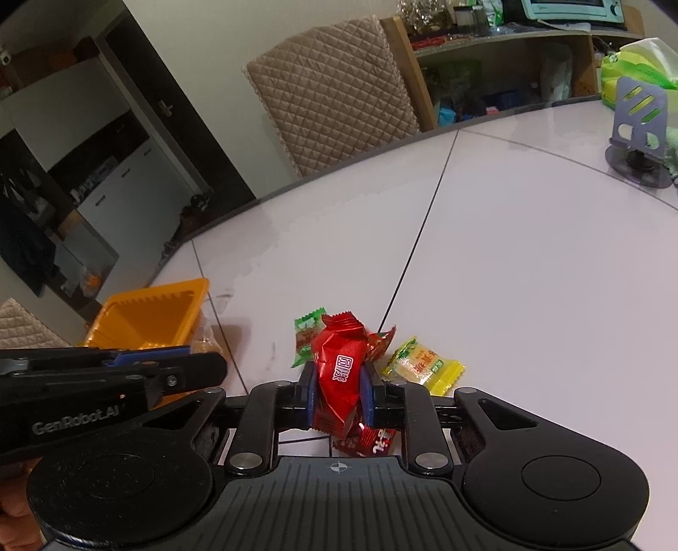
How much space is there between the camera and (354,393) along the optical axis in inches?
5.31

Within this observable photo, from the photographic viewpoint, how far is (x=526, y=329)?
17.5 cm

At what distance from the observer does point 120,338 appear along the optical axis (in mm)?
318

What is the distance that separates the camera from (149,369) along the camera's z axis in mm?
111

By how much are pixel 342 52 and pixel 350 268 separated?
80.2cm

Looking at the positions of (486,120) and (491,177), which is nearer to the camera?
(491,177)

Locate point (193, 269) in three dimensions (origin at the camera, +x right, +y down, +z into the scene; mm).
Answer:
(-202, -33, 406)

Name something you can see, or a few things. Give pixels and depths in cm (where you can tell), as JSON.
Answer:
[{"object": "yellow packet", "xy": [424, 367], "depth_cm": 17.8}, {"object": "green packet", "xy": [306, 335]}, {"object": "red snack packet", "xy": [339, 365], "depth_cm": 14.0}, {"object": "small dark red packet", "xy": [369, 441]}]

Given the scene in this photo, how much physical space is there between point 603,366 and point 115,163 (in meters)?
2.974

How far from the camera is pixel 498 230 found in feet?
0.766

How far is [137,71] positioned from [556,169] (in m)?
3.244

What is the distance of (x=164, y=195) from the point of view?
2.383 metres

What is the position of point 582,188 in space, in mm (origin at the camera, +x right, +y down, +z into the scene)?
(226, -97, 218)

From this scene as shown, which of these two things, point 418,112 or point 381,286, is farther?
point 418,112

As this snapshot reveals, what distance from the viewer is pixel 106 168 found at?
1911 mm

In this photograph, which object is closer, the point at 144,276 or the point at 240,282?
the point at 240,282

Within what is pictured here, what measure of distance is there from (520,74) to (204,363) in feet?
4.493

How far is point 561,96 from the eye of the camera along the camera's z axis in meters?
0.696
